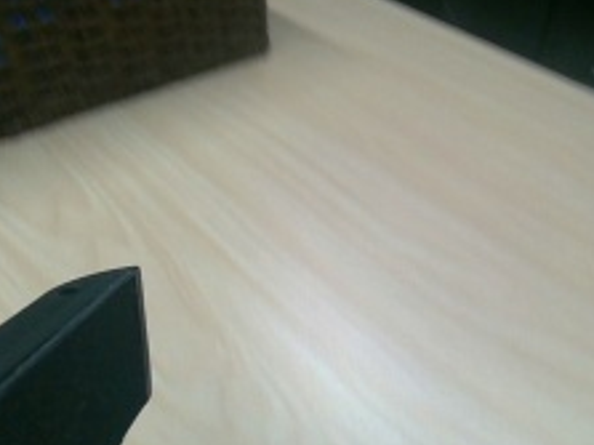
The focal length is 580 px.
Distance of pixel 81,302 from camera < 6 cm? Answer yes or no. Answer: no
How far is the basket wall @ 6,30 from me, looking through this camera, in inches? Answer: 12.8 in or so.
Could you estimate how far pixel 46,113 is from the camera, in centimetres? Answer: I'd say 35.8 cm.
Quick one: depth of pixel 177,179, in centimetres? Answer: Close to 33.0 cm.
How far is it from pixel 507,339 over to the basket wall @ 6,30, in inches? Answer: Roughly 11.7 in in a straight line.
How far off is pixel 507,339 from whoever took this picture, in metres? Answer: About 0.247 m from the camera.
